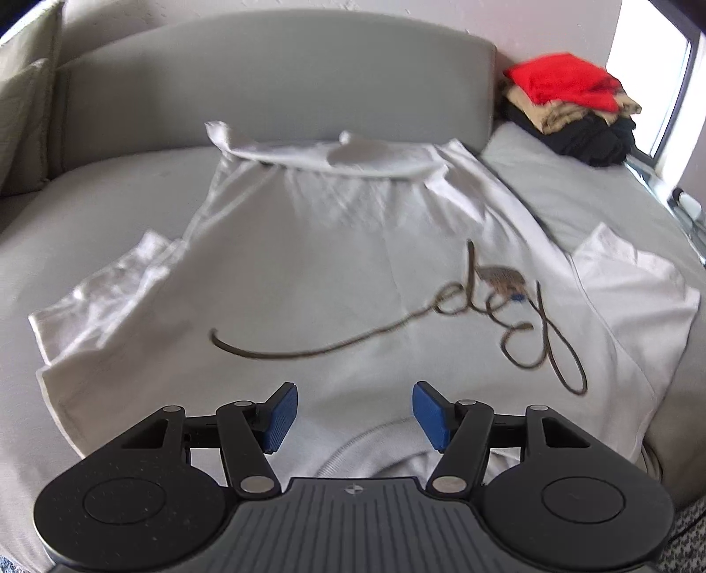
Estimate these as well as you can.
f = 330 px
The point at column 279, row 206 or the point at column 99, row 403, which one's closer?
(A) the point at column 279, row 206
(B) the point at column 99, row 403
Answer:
B
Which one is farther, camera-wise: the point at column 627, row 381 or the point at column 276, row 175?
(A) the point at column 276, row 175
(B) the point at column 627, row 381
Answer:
A
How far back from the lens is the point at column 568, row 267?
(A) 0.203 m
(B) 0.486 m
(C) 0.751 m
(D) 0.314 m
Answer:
D
